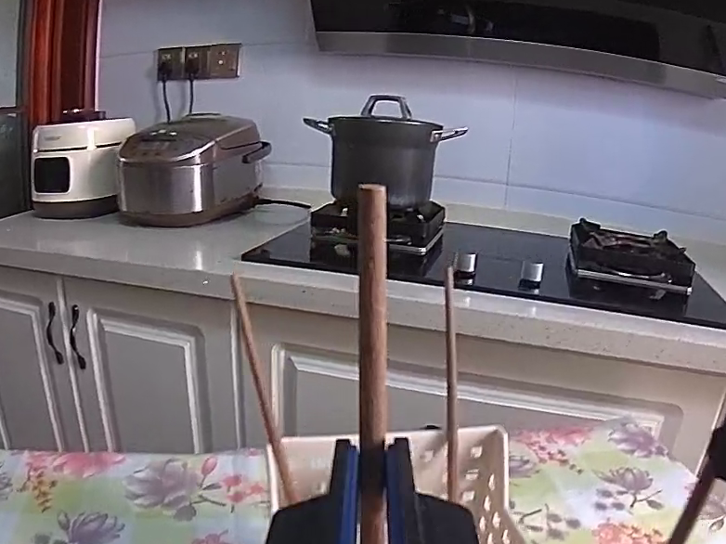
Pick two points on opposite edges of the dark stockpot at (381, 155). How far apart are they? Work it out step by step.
Real size ≈ 25.0 cm
Edges: (332, 172), (466, 128)
Size in pixels = √((466 − 332)² + (172 − 128)²) = 141 px
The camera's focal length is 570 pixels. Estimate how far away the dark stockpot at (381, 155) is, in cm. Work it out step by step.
Depth = focal length × real size / size in pixels = 570 × 25.0 / 141 = 101.1 cm
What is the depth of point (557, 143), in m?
1.189
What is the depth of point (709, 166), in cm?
110.5
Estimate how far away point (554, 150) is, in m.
1.196
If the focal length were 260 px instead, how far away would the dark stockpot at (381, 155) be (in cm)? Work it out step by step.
Depth = focal length × real size / size in pixels = 260 × 25.0 / 141 = 46.1 cm
